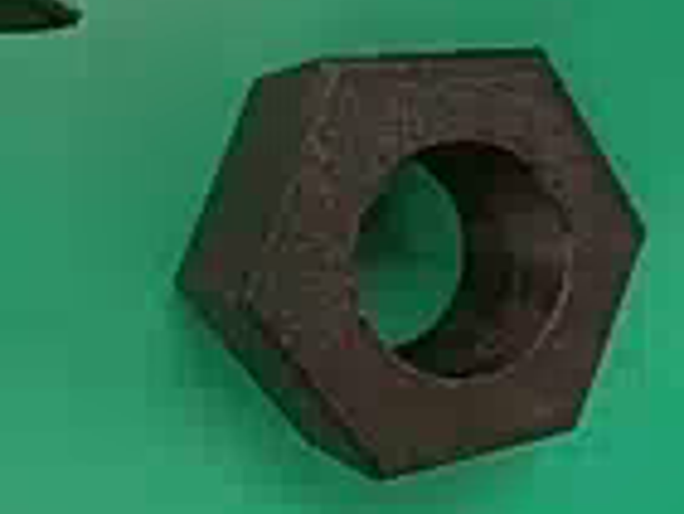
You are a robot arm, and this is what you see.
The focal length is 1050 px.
Give me the depth of the point at (448,230).
(A) 27.2 centimeters
(B) 45.8 centimeters
A
Give me the depth of the point at (405,404).
(A) 43.5 centimeters
(B) 21.6 centimeters
B
Give me the depth of the point at (191,206).
(A) 25.2 centimeters
(B) 5.5 centimeters
(C) 2.6 centimeters
(D) 11.8 centimeters
A
Give me the depth of the point at (492,147).
(A) 5.2 centimeters
(B) 10.8 centimeters
(C) 47.1 centimeters
(D) 22.5 centimeters
D
Give me the depth of the point at (7,240).
(A) 23.9 centimeters
(B) 12.7 centimeters
A
Give me the depth of the point at (337,46).
(A) 15.5 centimeters
(B) 26.3 centimeters
(C) 9.1 centimeters
B
